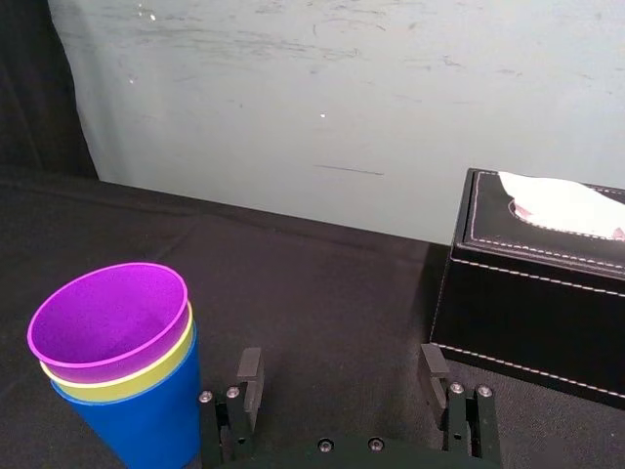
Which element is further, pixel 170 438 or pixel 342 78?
pixel 342 78

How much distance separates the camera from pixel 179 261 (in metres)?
0.370

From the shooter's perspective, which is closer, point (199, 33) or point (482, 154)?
point (482, 154)

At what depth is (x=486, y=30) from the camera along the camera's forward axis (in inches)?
19.57

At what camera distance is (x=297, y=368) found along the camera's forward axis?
267 millimetres

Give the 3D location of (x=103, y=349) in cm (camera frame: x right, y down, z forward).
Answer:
(-10.9, 5.6, 19.6)

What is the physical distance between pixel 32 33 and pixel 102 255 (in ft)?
1.696

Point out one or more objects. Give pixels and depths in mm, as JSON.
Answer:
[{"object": "purple cup", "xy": [108, 315], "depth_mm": 195}, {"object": "blue cup", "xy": [147, 425], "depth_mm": 169}]

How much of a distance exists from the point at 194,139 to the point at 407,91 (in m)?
0.424

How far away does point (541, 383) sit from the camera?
25.3 cm

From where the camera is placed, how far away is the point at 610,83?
1.570 ft

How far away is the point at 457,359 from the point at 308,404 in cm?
11.0

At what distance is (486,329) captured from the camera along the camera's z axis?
0.247 metres

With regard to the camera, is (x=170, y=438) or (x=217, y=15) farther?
(x=217, y=15)

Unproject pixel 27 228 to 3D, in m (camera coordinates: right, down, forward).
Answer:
(-0.320, -0.014, 0.422)

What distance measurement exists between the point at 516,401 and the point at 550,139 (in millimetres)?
429

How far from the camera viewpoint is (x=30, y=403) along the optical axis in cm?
24.2

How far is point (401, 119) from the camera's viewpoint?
1.954 ft
